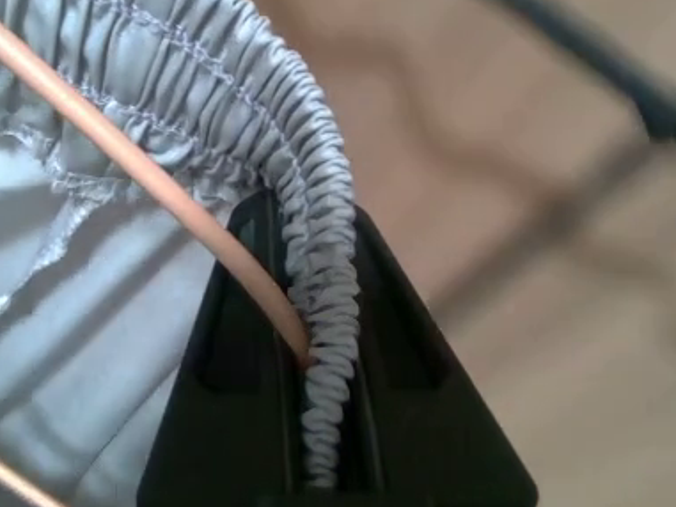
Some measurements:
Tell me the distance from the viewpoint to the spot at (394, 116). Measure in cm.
Close to 69.7 cm.
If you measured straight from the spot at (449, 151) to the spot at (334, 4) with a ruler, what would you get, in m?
I get 0.218 m.
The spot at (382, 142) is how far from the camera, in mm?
That's 719 mm.
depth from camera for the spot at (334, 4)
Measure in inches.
24.1 in, roughly.
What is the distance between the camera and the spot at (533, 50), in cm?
Its depth is about 61.9 cm.
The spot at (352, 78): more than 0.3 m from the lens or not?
Yep.
